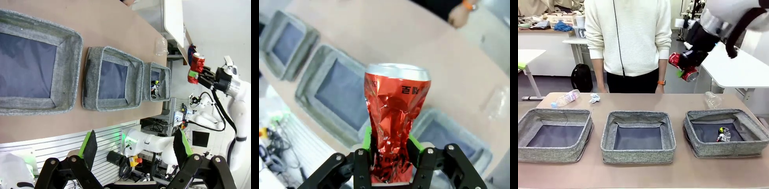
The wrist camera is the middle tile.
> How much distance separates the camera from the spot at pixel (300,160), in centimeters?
67.6 centimeters
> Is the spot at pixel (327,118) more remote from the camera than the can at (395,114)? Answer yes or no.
yes
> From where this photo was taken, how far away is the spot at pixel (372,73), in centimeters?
9.7 centimeters
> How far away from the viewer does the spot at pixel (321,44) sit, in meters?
0.378 meters
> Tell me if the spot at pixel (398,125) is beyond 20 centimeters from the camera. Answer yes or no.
no
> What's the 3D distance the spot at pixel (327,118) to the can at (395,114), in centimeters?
42.3 centimeters
